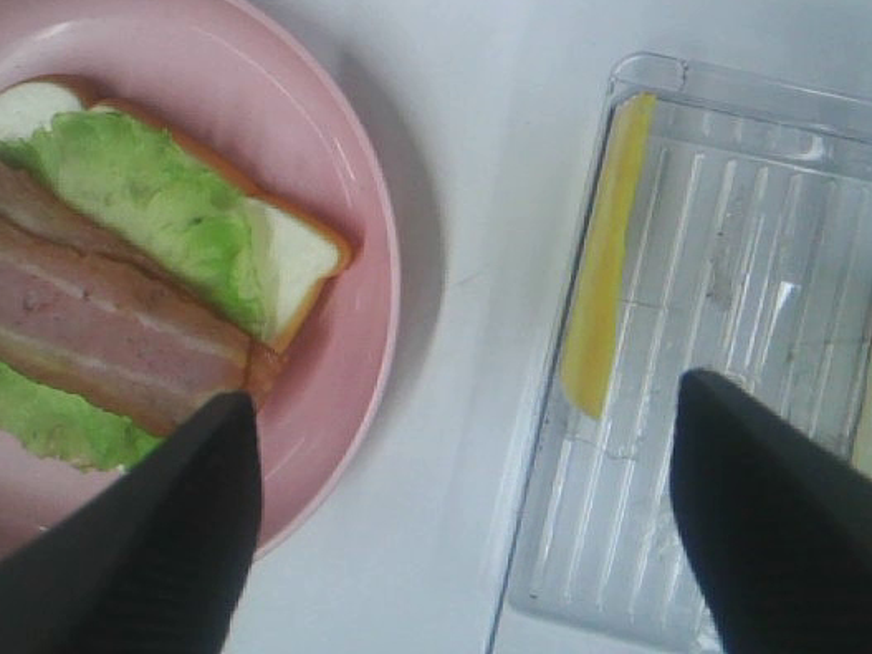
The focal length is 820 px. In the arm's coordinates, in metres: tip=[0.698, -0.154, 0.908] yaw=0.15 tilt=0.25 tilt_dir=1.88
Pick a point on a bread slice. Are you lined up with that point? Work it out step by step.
Bread slice: pixel (301, 252)
Going straight down, the gripper lands at: (458, 260)
Offset right in the picture ~ -0.050 m
Offset up in the picture ~ 0.005 m
Picture right, in the arm's axes = (cos(yaw), sin(yaw)) = (cos(0.15), sin(0.15)) = (0.989, 0.149)
Picture up, in the arm's axes = (-sin(yaw), cos(yaw)) = (-0.149, 0.989)
Move = offset right * picture right + offset up * picture up = -0.050 * (0.989, 0.149) + 0.005 * (-0.149, 0.989) = (-0.050, -0.003) m
Target = tip + move = (0.698, -0.154) + (-0.050, -0.003) = (0.648, -0.157) m
Length of the move = sqrt((-0.050)**2 + (-0.003)**2) = 0.050 m
Lined up (within 0.02 m)? 0.050 >= 0.02, so no
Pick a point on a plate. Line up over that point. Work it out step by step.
Plate: pixel (172, 42)
Going straight down, the gripper lands at: (458, 260)
Offset right in the picture ~ -0.097 m
Offset up in the picture ~ 0.073 m
Picture right, in the arm's axes = (cos(yaw), sin(yaw)) = (cos(0.15), sin(0.15)) = (0.989, 0.149)
Picture up, in the arm's axes = (-sin(yaw), cos(yaw)) = (-0.149, 0.989)
Move = offset right * picture right + offset up * picture up = -0.097 * (0.989, 0.149) + 0.073 * (-0.149, 0.989) = (-0.107, 0.058) m
Target = tip + move = (0.698, -0.154) + (-0.107, 0.058) = (0.591, -0.096) m
Length of the move = sqrt((-0.107)**2 + 0.058**2) = 0.122 m
Lined up before the move (within 0.02 m)? 0.122 >= 0.02, so no
